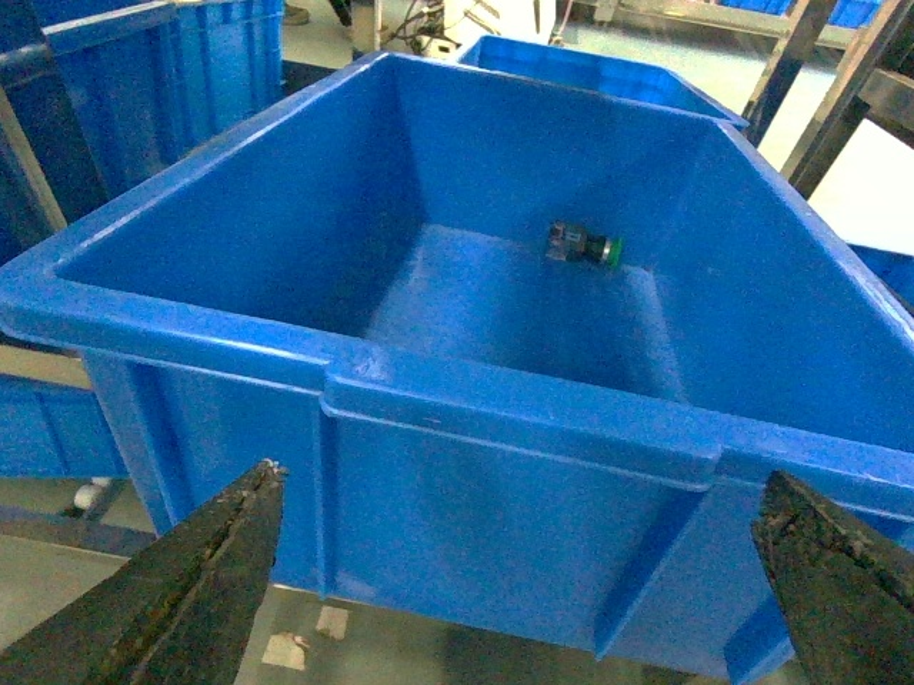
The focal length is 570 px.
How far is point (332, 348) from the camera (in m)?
0.178
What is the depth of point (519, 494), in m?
0.207
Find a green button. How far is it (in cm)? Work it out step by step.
Position in the image: (586, 247)
Endpoints: (547, 239), (620, 251)
Size in the image = √((620 - 547)² + (251 - 239)²) = 74 px
Actual size ≈ 7.8 cm
Distance = focal length × actual size / size in the image = 570 × 7.8 / 74 = 60.1 cm
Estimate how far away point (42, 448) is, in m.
0.742
